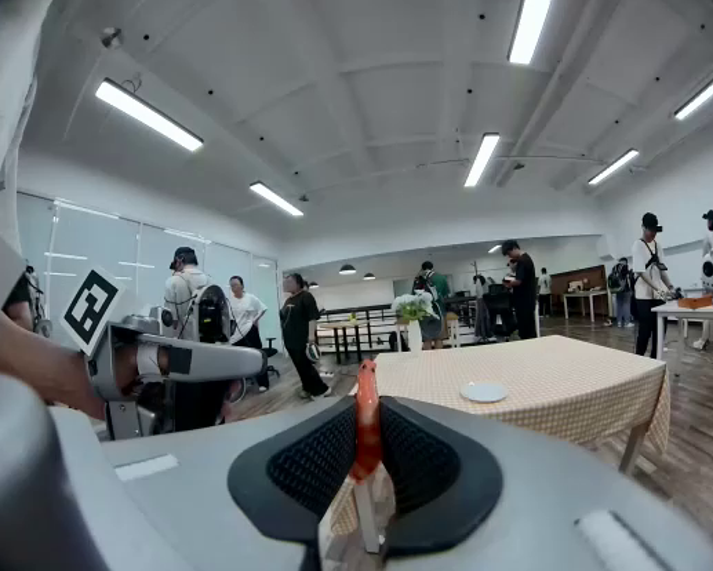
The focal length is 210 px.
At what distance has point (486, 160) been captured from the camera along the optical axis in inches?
88.32

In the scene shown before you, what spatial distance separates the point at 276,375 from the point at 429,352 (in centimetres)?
299.7

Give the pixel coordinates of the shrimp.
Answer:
(366,418)

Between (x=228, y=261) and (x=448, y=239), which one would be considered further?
(x=448, y=239)

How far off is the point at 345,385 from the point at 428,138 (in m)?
4.02

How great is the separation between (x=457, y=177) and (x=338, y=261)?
322.3 centimetres

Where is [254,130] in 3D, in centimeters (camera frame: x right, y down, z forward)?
(-151.9, -227.3, 250.2)

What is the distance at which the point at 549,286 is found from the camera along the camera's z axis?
4670mm

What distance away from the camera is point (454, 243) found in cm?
402.3

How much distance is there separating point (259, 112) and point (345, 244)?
295.5 cm

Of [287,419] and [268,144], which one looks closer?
[287,419]

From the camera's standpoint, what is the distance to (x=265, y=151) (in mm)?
2938

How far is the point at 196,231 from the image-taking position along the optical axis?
2.85m

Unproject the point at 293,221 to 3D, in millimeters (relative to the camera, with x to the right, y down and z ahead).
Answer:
(-1580, -1590, 4964)

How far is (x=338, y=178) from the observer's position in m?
4.05

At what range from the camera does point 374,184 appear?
168.54 inches

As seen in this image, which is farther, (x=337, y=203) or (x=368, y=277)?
(x=368, y=277)

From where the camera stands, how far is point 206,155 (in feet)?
8.48
